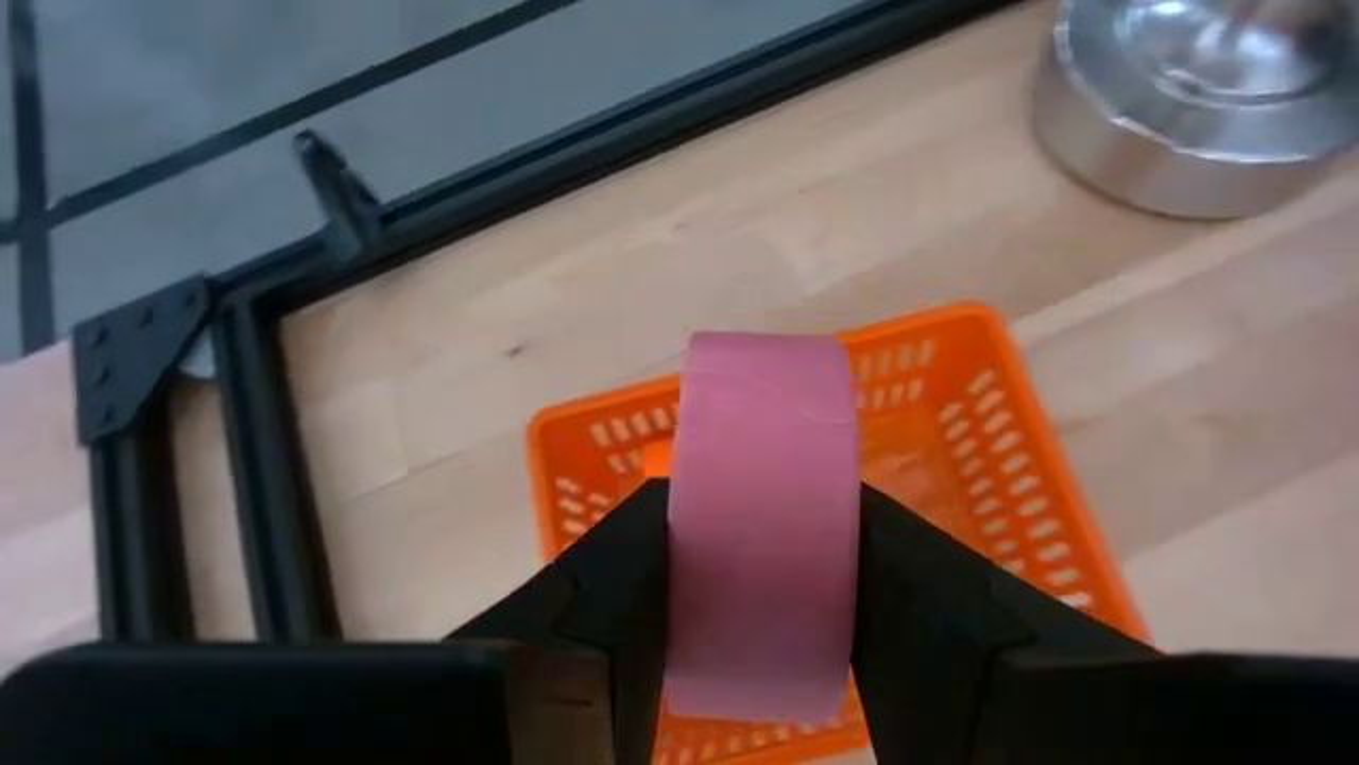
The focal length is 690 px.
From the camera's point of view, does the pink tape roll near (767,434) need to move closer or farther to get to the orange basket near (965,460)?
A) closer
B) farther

B

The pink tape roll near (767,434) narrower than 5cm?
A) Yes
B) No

A

